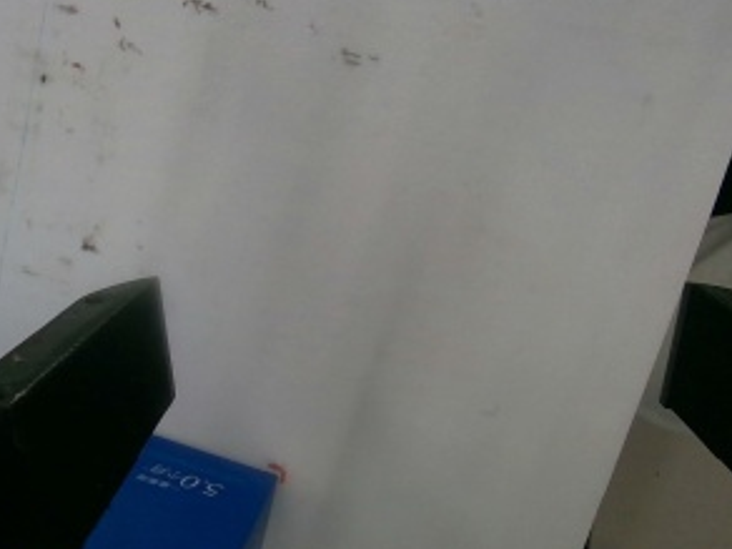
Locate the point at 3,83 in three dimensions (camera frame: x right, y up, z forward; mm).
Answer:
(-162, 85, 242)

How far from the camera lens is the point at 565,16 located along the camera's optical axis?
22.3cm

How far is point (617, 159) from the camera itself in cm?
22.8

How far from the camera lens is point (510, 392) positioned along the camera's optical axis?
0.794ft

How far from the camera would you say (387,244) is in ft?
0.781

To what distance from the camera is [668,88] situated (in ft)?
0.732

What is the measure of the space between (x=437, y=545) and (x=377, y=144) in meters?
0.186

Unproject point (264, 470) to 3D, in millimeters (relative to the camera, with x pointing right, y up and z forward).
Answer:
(-48, -92, 253)

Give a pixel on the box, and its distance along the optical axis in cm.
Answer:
(194,502), 21.7 cm

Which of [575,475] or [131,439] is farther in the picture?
[575,475]

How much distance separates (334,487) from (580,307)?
13.8 cm

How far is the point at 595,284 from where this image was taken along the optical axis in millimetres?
234

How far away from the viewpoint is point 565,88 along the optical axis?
0.741 ft

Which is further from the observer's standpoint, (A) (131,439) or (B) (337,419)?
(B) (337,419)

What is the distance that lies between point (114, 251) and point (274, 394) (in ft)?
0.322

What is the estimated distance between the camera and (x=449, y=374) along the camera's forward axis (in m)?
0.243

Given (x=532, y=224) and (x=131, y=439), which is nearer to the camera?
(x=131, y=439)

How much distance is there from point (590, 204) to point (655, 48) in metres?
0.067
